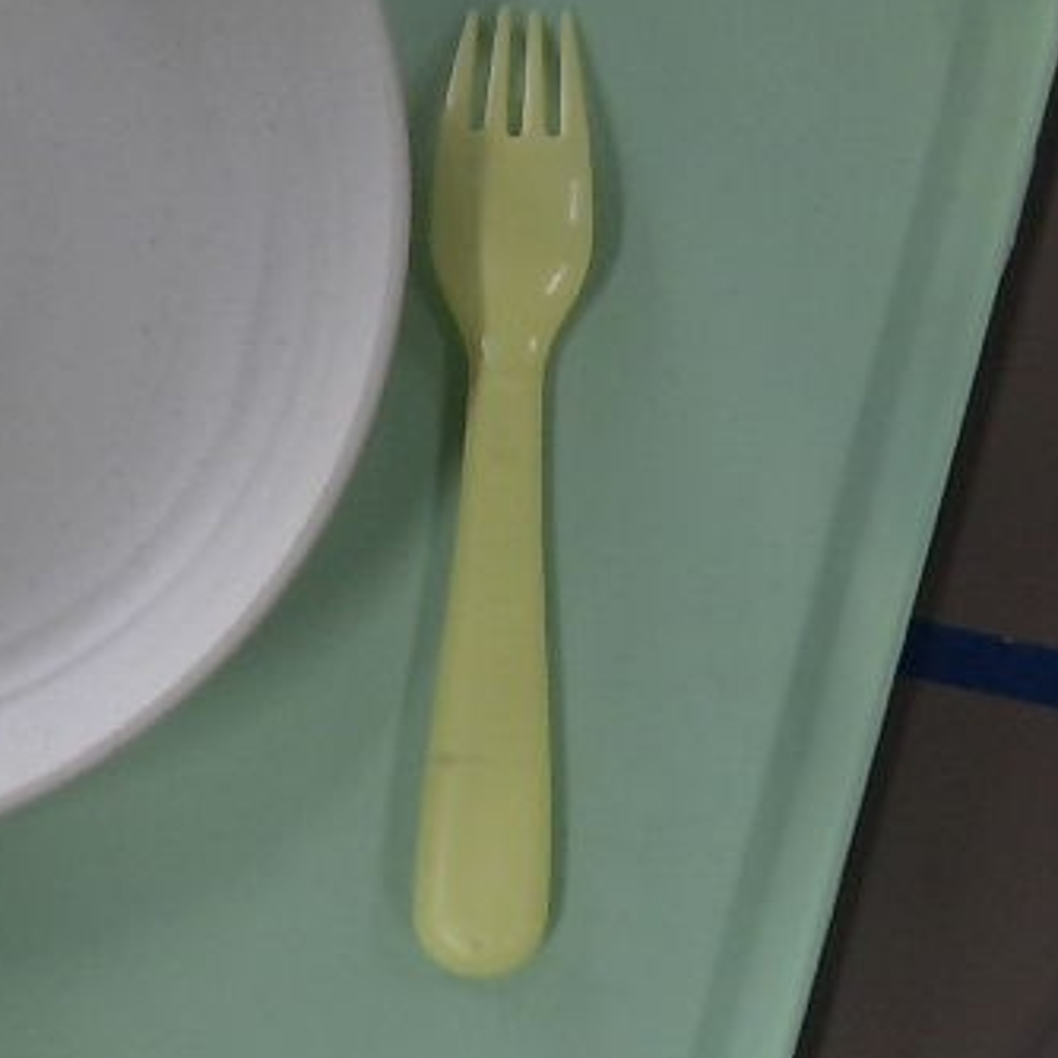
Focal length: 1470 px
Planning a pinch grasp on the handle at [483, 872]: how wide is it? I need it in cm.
1.7 centimeters.
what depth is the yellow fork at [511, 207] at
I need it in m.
0.234 meters.
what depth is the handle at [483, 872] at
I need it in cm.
23.7 centimeters.
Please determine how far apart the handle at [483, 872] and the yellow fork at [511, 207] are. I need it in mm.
106 millimeters.
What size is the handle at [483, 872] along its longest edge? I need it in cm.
9.9 centimeters.
